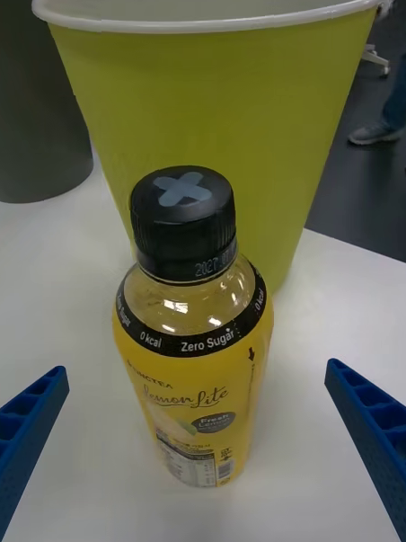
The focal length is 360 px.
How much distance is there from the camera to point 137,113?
18.4 cm

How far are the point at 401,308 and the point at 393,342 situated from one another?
0.040 m

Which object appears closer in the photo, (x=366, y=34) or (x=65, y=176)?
(x=366, y=34)

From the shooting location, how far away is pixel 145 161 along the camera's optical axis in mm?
209

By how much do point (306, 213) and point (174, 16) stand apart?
0.647 ft

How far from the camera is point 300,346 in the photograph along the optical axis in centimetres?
29.8

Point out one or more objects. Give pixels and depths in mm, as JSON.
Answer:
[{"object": "bottle", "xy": [193, 340], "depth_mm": 112}, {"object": "green bin", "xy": [212, 98], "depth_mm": 169}]

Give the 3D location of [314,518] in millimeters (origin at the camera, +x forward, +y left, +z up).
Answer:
(212, -68, -150)

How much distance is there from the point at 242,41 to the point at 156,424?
0.173 meters

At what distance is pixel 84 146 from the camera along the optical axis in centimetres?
47.6

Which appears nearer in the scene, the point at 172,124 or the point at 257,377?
the point at 257,377

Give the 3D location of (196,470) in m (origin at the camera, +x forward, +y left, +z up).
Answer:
(0.190, 0.004, -0.108)

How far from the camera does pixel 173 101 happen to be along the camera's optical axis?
0.566 ft

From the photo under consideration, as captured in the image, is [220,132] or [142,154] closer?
[220,132]

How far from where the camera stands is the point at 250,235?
25.4 cm

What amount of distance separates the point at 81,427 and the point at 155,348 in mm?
182

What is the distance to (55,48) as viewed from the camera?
367 millimetres

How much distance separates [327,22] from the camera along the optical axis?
153 millimetres
